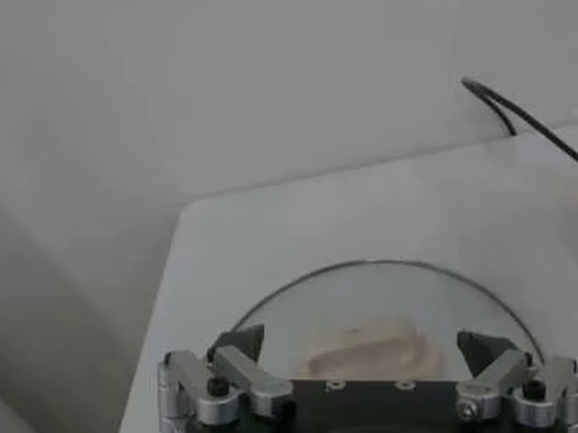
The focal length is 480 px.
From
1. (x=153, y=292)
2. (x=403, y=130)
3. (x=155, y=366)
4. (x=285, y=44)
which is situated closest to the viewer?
(x=155, y=366)

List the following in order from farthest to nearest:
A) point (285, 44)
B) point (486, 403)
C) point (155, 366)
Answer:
point (285, 44) > point (155, 366) > point (486, 403)

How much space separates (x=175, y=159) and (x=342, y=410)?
50.8 centimetres

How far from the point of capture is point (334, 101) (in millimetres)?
572

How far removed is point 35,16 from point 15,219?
27.0cm

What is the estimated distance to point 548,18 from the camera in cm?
51.7

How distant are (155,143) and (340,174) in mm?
231

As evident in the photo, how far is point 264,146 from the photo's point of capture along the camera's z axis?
0.606 meters

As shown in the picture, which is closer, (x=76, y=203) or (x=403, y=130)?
(x=403, y=130)

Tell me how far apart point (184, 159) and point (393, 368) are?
0.388 m

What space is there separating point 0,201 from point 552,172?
0.676 m

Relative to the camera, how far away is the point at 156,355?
0.456 meters

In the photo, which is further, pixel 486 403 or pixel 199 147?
pixel 199 147

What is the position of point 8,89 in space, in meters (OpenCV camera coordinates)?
(-0.309, -0.140, 0.562)

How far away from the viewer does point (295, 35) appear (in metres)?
0.529

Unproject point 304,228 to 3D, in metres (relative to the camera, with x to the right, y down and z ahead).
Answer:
(0.019, 0.013, 0.545)

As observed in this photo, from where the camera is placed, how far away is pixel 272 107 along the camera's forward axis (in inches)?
22.71

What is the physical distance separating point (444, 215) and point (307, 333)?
203mm

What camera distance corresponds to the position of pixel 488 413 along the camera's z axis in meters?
0.141

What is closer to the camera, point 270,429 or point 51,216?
point 270,429

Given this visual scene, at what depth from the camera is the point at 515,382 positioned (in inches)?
6.11

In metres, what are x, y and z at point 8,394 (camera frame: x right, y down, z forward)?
(-0.479, 0.305, 0.865)

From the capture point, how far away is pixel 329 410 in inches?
5.87
